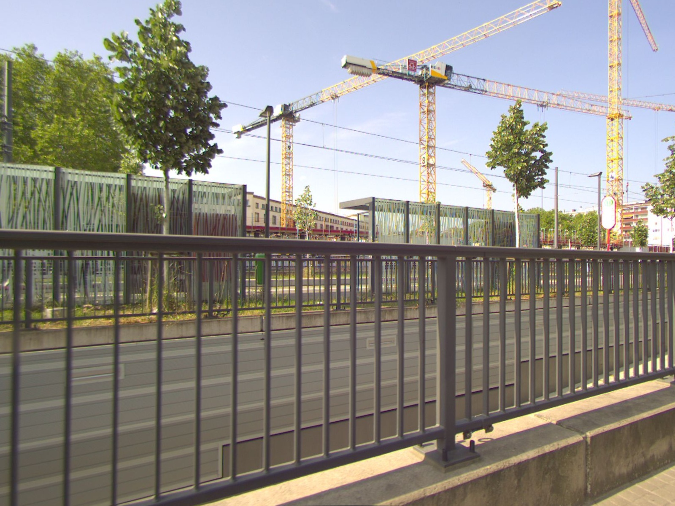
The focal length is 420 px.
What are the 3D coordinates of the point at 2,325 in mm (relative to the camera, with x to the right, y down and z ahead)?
(-4572, 955, 5877)

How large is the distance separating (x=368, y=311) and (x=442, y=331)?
2.02m

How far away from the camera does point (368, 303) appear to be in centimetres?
855

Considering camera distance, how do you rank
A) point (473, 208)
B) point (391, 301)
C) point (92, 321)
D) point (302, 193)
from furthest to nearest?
point (302, 193)
point (473, 208)
point (391, 301)
point (92, 321)

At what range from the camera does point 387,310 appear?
28.4 feet

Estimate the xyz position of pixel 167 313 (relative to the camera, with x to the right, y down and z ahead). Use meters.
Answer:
(-2.98, 1.02, 7.44)

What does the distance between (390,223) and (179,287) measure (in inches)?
230

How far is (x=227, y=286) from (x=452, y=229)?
284 inches

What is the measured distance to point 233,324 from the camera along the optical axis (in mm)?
7170

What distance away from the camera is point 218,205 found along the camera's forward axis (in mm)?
9616

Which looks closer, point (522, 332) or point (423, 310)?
point (423, 310)

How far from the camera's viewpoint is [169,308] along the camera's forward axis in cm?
687

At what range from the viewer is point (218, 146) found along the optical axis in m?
8.75

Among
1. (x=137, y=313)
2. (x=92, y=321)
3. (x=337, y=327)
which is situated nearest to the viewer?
(x=92, y=321)

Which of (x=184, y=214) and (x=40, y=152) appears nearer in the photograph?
(x=184, y=214)

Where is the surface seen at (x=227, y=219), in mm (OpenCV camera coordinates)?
(-2557, -759, 9779)

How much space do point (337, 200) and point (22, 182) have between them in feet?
25.2

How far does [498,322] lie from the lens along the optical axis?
33.6 ft

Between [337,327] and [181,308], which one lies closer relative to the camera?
[181,308]

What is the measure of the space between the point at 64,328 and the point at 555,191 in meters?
40.7

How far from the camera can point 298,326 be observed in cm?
768

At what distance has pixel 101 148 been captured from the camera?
39170 mm

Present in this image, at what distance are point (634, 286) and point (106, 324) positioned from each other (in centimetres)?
654
